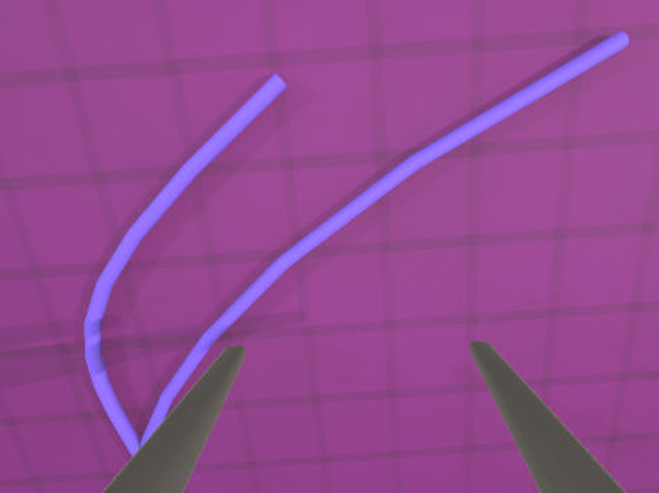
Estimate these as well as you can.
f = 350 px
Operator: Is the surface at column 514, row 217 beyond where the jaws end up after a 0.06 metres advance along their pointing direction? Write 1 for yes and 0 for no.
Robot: 0
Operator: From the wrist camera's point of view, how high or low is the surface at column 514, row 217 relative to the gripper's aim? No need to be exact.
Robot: 0.03 metres up.
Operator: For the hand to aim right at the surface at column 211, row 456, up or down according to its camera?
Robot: Shift down, then it points at the surface at column 211, row 456.
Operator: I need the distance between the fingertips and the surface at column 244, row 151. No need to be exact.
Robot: 0.09 metres.
